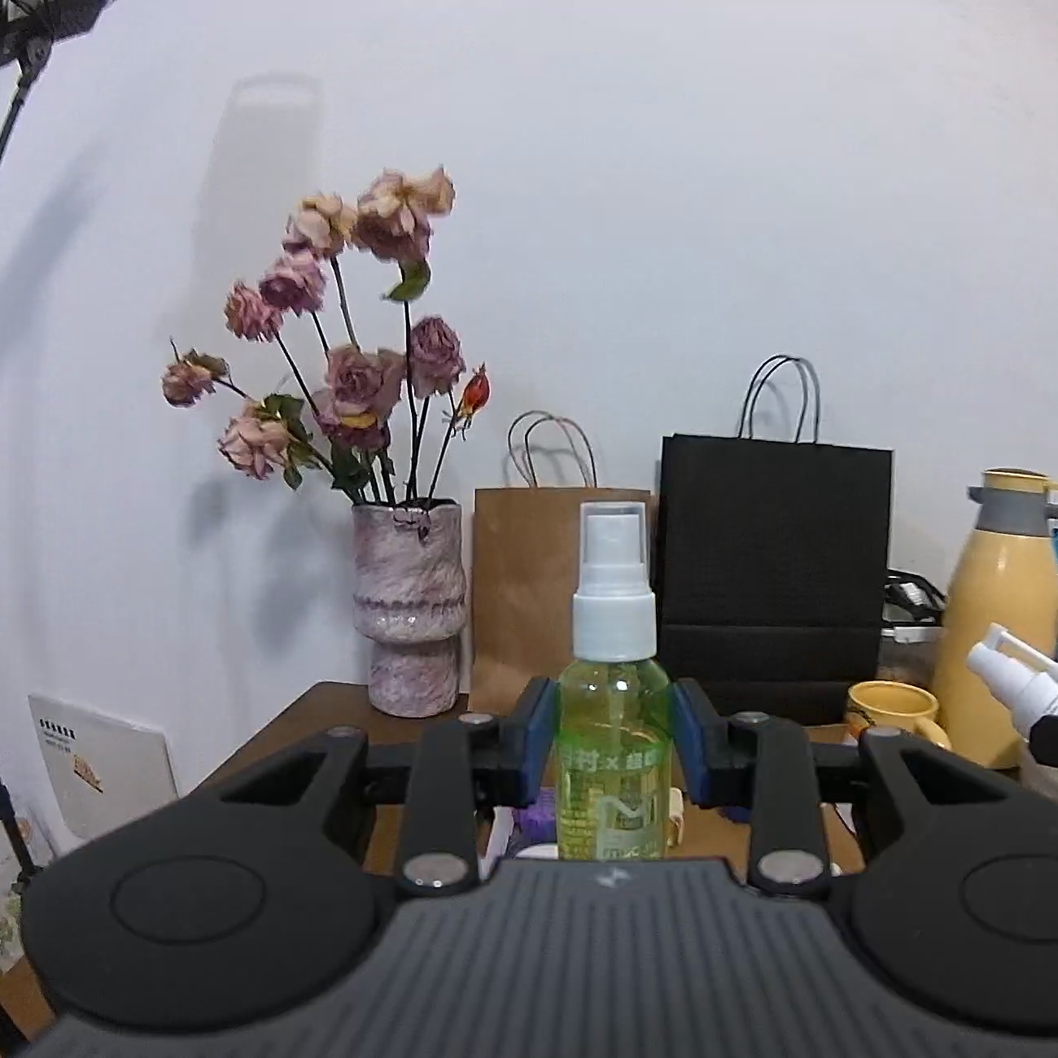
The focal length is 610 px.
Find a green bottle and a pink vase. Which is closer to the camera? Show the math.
Green bottle: pixel (612, 725), depth ≈ 14.5 cm
Pink vase: pixel (408, 601), depth ≈ 62.0 cm
Compare the depths: 14.5 < 62.0
Answer: green bottle
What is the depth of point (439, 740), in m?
0.095
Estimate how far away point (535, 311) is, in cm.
70.3
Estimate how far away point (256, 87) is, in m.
0.636
